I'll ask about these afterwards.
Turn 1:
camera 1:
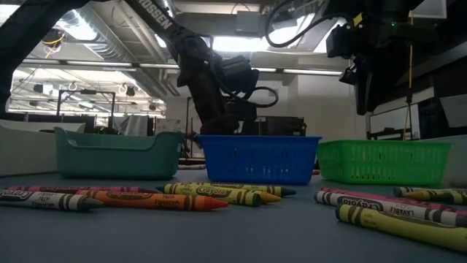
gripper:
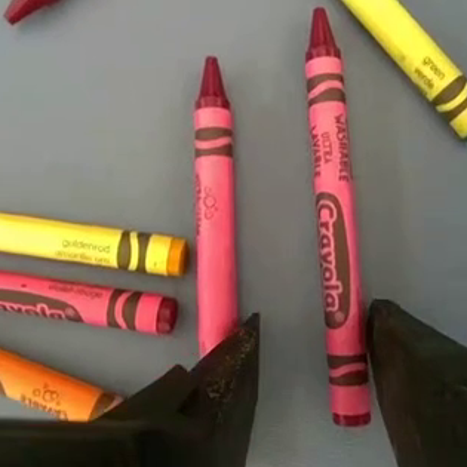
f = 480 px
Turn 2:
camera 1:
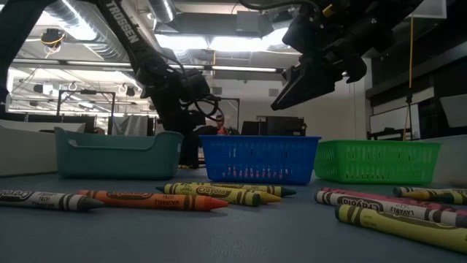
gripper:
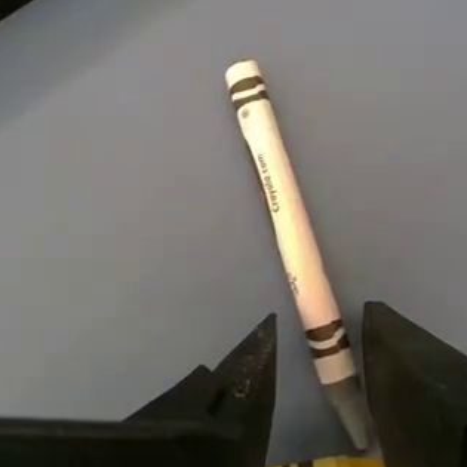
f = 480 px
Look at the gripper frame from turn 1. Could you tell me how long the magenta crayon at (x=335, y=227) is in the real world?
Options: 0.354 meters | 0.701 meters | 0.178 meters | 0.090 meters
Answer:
0.090 meters
